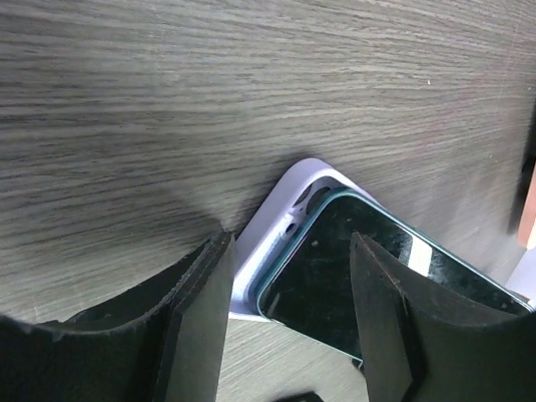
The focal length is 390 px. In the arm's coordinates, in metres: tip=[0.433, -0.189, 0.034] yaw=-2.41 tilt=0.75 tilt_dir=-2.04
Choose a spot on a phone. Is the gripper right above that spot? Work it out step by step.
Phone: at (304, 294)
Spot straight below the gripper: (279, 228)
Gap right in the image ≈ 0.007 m
Gap up in the image ≈ -0.040 m
Image right, in the arm's axes = (cos(yaw), sin(yaw)) = (cos(-2.41), sin(-2.41)) = (-0.744, -0.668)
Image up, in the arm's axes = (-sin(yaw), cos(yaw)) = (0.668, -0.744)
Move = gap right * image right + gap up * image up = 0.007 * (-0.744, -0.668) + (-0.040) * (0.668, -0.744) = (-0.032, 0.025) m
Target = tip + move = (0.433, -0.189) + (-0.032, 0.025) = (0.401, -0.164) m
Length of the move = sqrt((-0.032)^2 + 0.025^2) = 0.041 m
Lined up (within 0.02 m)? 0.041 >= 0.02, so no
